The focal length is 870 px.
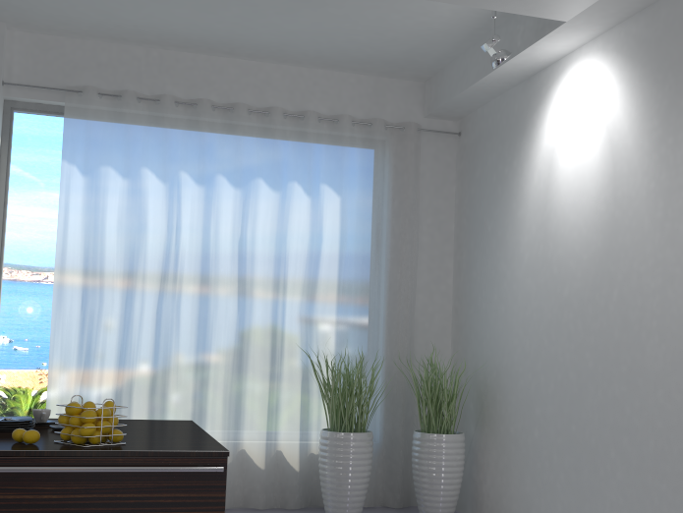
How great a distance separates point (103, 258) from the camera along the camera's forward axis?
6478mm

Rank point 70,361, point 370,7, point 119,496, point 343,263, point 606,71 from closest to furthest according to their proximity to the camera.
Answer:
1. point 119,496
2. point 606,71
3. point 370,7
4. point 70,361
5. point 343,263

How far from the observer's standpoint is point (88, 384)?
636 cm

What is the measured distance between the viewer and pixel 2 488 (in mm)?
2972

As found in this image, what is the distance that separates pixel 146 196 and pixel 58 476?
3.82 m

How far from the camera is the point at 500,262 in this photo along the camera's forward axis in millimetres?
6428

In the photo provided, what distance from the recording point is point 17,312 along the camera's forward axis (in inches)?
253

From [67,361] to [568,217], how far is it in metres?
3.66

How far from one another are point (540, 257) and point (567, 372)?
2.77ft

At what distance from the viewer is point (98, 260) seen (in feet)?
21.2

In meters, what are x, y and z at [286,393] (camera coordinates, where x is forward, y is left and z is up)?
(6.74, 0.43, -1.06)

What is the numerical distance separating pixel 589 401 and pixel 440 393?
1.51 meters

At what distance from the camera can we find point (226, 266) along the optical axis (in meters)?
6.68

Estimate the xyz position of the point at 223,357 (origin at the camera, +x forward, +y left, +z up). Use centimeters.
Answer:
(661, 90, -77)

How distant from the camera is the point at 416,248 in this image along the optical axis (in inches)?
280

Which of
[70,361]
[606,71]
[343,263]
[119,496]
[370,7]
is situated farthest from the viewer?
[343,263]

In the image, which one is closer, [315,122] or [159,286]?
[159,286]

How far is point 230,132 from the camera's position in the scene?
22.3 feet

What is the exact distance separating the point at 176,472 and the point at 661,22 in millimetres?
3499

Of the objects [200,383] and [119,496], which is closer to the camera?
[119,496]

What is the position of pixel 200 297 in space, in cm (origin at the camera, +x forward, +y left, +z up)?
(659, 106, -31)

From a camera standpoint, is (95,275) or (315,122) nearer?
(95,275)

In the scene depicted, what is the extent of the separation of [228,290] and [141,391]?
994mm
